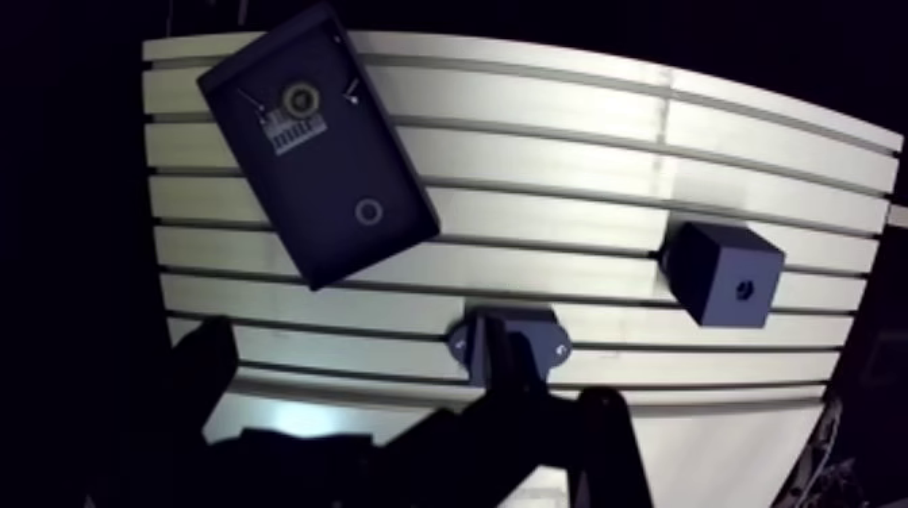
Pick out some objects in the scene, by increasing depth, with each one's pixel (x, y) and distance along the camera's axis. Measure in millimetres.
- black cube block: [723, 276]; 394 mm
- dark rectangular tray: [296, 108]; 396 mm
- metal ring: [300, 100]; 397 mm
- metal ring: [368, 212]; 437 mm

